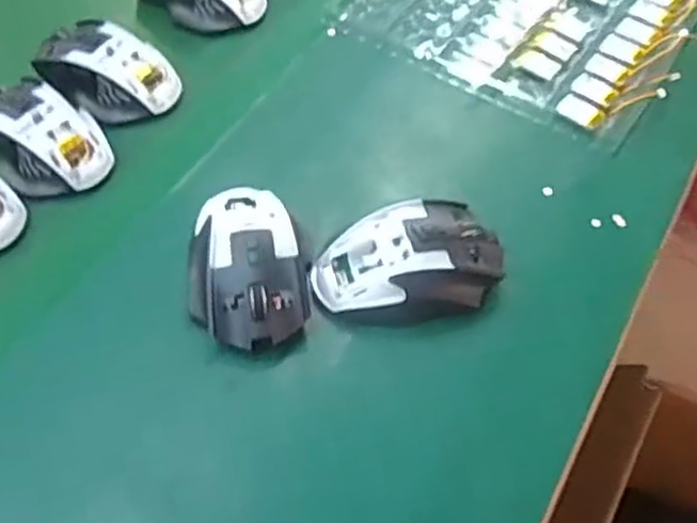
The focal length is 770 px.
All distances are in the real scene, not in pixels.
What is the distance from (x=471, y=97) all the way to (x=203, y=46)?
22.0cm

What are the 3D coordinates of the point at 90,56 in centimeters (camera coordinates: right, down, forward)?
(-18.7, -14.9, 54.6)

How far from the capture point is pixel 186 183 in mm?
535

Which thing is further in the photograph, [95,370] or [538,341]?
[538,341]

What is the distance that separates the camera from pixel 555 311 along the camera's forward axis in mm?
491

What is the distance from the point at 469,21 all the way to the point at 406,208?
238 millimetres

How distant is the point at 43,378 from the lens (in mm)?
431

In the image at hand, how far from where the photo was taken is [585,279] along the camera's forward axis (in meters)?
0.505

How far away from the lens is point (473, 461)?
1.524ft

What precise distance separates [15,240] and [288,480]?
0.238 m

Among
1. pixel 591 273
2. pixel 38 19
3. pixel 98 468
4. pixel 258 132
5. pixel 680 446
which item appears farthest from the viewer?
pixel 38 19

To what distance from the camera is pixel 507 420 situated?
47.4 centimetres

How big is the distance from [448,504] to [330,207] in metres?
0.205

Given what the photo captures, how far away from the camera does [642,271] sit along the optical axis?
511 mm

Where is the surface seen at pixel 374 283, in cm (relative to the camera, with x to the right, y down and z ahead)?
(1.5, 1.3, 45.5)

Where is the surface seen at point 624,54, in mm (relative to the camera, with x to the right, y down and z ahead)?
(216, -162, 618)

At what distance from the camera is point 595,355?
48.9 centimetres

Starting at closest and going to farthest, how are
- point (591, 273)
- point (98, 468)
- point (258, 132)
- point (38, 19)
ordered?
point (98, 468)
point (591, 273)
point (258, 132)
point (38, 19)

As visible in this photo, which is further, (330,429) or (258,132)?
(258,132)

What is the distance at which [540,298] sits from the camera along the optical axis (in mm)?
492

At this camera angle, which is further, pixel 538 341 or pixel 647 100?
pixel 647 100

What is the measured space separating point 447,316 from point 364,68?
226 millimetres

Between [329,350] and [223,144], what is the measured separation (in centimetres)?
18.6
